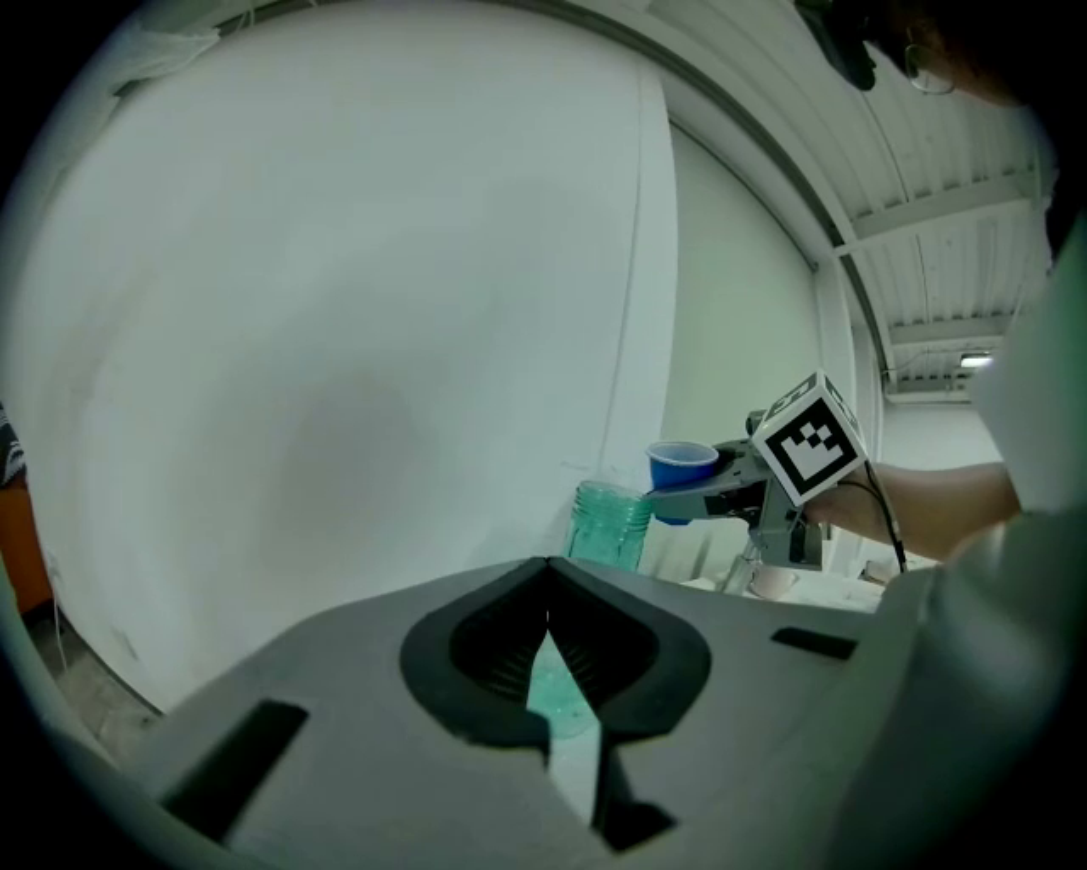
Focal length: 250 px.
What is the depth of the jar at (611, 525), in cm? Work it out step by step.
True size ≈ 5.8 cm
Edges: (572, 516), (645, 533)
Size in pixels = sqrt((645 - 572)^2 + (533 - 516)^2) = 75 px
Depth = focal length * true size / size in pixels = 250 * 5.8 / 75 = 19.3 cm
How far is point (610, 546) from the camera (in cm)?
17.7
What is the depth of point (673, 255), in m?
0.362
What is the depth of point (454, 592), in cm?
7.5
